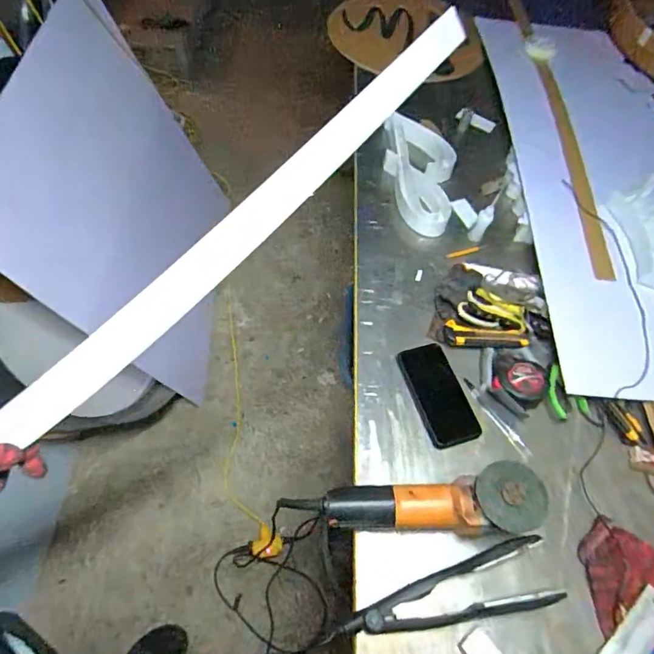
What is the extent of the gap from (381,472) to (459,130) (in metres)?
0.870

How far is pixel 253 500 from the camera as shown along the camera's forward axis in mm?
1328

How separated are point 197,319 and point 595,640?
1.340m

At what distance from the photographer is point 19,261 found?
1167 mm

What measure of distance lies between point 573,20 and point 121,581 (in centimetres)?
201.4

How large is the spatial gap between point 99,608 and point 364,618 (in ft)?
3.006

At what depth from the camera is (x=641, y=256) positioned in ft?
2.763

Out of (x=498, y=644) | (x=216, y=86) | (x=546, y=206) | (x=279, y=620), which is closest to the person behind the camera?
(x=498, y=644)

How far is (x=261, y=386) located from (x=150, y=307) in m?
1.133

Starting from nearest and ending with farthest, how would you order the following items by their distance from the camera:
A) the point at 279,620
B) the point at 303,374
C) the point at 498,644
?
1. the point at 498,644
2. the point at 279,620
3. the point at 303,374

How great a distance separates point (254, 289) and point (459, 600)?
131.9cm

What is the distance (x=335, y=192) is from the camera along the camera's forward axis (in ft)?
6.165

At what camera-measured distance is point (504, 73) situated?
1.181 metres

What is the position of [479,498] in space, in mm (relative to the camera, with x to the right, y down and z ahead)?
(194, 218, 589)

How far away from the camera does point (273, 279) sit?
1.763 metres

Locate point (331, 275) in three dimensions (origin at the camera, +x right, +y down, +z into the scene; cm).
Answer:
(1.7, -19.9, 177.9)

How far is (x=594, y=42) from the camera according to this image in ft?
4.046

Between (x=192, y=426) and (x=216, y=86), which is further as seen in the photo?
(x=216, y=86)

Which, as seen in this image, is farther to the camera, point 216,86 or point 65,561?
point 216,86

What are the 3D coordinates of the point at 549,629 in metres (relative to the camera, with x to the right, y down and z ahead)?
(0.276, 0.376, 0.577)

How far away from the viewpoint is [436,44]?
547mm

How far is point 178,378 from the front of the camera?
1509 mm

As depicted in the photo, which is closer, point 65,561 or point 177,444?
point 65,561
